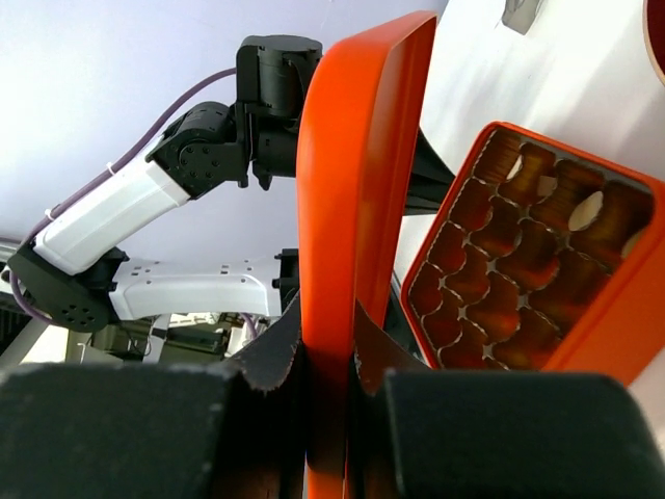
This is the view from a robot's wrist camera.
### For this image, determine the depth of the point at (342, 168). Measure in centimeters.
7.3

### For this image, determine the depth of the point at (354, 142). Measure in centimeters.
7.2

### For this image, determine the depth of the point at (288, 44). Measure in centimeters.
32.6

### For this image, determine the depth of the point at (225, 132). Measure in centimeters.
35.7

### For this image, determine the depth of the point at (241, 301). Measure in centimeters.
48.2

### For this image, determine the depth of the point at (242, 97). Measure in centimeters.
33.7

